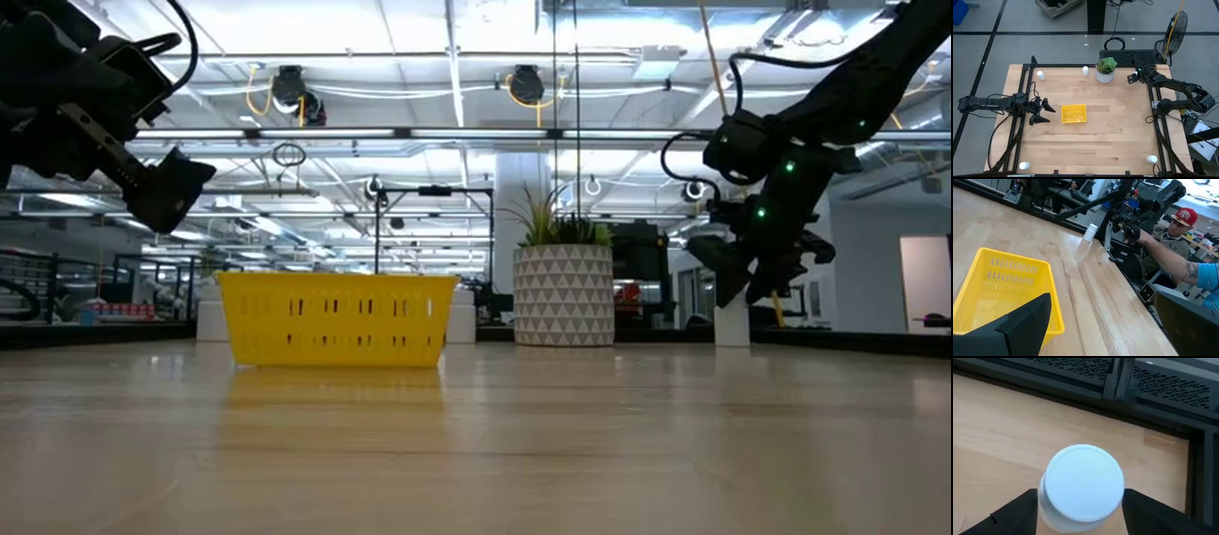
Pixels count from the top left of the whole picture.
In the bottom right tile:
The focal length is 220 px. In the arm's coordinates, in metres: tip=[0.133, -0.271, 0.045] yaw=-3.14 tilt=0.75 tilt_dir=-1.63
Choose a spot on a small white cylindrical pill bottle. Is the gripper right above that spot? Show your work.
Small white cylindrical pill bottle: pixel (1085, 483)
Going straight down, the gripper lands at: (1079, 496)
Error right in the picture ~ 0.000 m
Error up in the picture ~ 0.002 m
Picture right, in the arm's axes = (cos(yaw), sin(yaw)) = (cos(-3.14), sin(-3.14)) = (-1.000, -0.002)
Picture up, in the arm's axes = (-sin(yaw), cos(yaw)) = (0.002, -1.000)
Move = error right * picture right + error up * picture up = 0.000 * (-1.000, -0.002) + 0.002 * (0.002, -1.000) = (0.000, -0.002) m
Target = tip + move = (0.133, -0.271) + (0.000, -0.002) = (0.133, -0.273) m
Distance to move = sqrt(0.000**2 + (-0.002)**2) = 0.002 m
Lined up (within 0.02 m)? 0.002 < 0.02, so yes
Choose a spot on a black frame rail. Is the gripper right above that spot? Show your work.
Black frame rail: pixel (1112, 408)
Going straight down, the gripper lands at: (1079, 496)
Error right in the picture ~ 0.036 m
Error up in the picture ~ 0.083 m
Picture right, in the arm's axes = (cos(yaw), sin(yaw)) = (cos(-3.14), sin(-3.14)) = (-1.000, -0.002)
Picture up, in the arm's axes = (-sin(yaw), cos(yaw)) = (0.002, -1.000)
Move = error right * picture right + error up * picture up = 0.036 * (-1.000, -0.002) + 0.083 * (0.002, -1.000) = (-0.036, -0.083) m
Target = tip + move = (0.133, -0.271) + (-0.036, -0.083) = (0.097, -0.354) m
Distance to move = sqrt((-0.036)**2 + (-0.083)**2) = 0.090 m
Lined up (within 0.02 m)? 0.090 >= 0.02, so no
